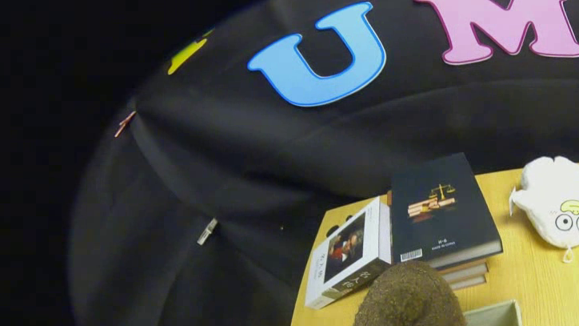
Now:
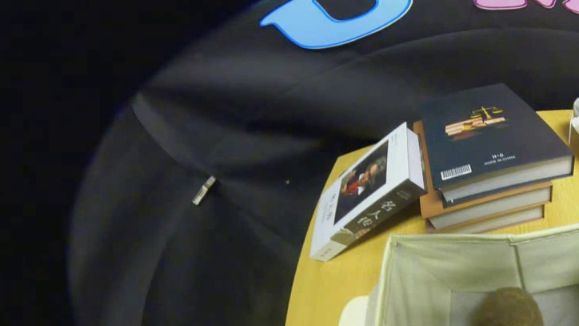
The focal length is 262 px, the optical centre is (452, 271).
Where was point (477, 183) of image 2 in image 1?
[428, 262]
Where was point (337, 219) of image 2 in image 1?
[326, 279]
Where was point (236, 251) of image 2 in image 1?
[237, 289]
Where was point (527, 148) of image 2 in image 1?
[465, 233]
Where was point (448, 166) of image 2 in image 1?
[405, 249]
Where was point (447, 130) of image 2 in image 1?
[409, 210]
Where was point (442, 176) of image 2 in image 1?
[401, 258]
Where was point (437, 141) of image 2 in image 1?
[401, 220]
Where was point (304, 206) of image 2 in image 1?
[298, 254]
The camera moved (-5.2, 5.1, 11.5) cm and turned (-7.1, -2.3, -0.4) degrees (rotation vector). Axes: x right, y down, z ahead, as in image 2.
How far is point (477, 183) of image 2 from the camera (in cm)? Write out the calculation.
Same point in image 1: (428, 262)
Lens distortion: too large to triangulate
Estimated depth ≈ 28.5 cm
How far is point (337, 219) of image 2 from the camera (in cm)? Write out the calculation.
Same point in image 1: (326, 279)
Lens distortion: too large to triangulate
Estimated depth ≈ 40.7 cm
